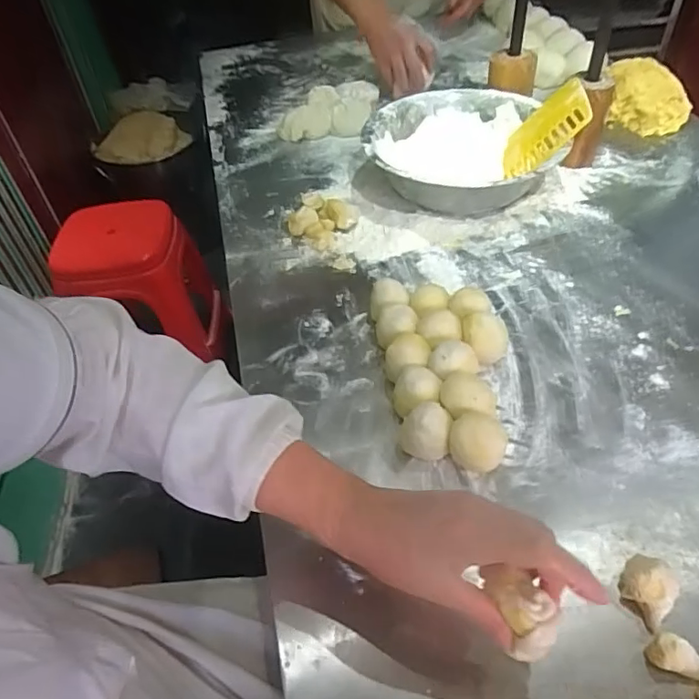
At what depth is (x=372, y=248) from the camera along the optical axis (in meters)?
0.767

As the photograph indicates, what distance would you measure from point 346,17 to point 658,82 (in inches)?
28.32

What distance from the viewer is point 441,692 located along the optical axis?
391 mm

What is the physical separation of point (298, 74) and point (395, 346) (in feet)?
2.926

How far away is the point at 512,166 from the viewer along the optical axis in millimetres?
817

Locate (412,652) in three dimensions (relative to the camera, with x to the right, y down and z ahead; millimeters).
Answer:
(47, 229, 408)

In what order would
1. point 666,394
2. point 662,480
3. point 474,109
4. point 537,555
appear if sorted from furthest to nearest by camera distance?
point 474,109, point 666,394, point 662,480, point 537,555

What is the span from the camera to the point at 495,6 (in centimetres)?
130.5

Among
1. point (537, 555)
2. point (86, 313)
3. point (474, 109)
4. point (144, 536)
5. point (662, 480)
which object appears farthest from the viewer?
point (144, 536)

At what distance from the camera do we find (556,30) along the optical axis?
3.584 ft

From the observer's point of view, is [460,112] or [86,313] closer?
[86,313]

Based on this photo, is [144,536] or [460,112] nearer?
[460,112]

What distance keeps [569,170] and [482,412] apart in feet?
1.712

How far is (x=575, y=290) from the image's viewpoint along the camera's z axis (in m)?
0.664

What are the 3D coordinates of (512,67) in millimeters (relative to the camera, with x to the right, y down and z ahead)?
(251, -433, 867)

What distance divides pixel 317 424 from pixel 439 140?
551mm

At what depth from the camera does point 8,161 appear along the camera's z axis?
1.439 meters

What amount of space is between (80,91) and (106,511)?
1.519 m

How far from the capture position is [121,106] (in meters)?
2.244

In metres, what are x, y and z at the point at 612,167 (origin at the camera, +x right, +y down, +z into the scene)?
(0.401, -0.276, 0.853)

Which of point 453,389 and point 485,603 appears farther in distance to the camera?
point 453,389

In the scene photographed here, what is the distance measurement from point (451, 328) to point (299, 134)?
585 mm

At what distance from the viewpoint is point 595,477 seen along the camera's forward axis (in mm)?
493
